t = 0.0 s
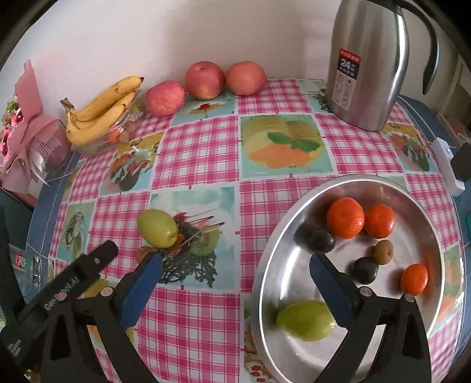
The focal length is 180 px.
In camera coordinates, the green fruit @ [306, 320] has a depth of 0.112 m.
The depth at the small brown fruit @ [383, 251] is 0.129 m.
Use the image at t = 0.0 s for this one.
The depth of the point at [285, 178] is 0.203 m.
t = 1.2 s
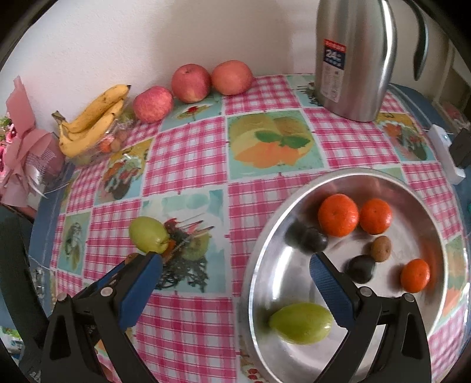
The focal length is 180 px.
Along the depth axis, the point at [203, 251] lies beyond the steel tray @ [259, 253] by 0.043 m.
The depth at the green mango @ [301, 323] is 0.108 m.
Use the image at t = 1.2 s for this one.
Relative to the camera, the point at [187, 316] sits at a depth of 0.156 m.
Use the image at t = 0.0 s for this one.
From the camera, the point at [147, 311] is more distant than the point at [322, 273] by 0.069 m.
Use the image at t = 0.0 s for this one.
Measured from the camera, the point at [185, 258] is 0.185 m away.
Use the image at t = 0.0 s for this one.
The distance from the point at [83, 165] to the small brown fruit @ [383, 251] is 0.554 m.
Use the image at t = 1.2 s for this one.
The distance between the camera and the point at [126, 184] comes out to 0.246 m.
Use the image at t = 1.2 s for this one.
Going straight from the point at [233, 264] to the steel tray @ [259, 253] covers 0.043 m.
